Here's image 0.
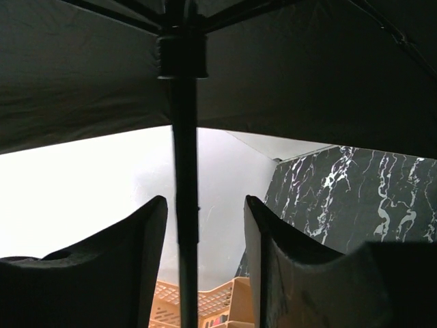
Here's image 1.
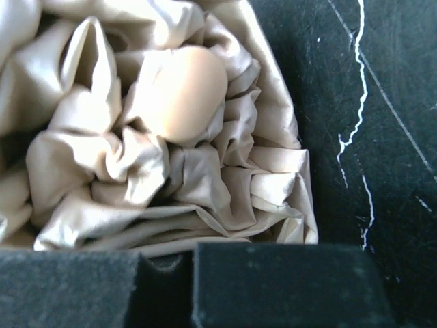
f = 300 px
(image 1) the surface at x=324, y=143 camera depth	0.084m
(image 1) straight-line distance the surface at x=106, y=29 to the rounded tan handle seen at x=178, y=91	0.026m
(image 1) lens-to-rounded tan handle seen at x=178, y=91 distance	0.077m
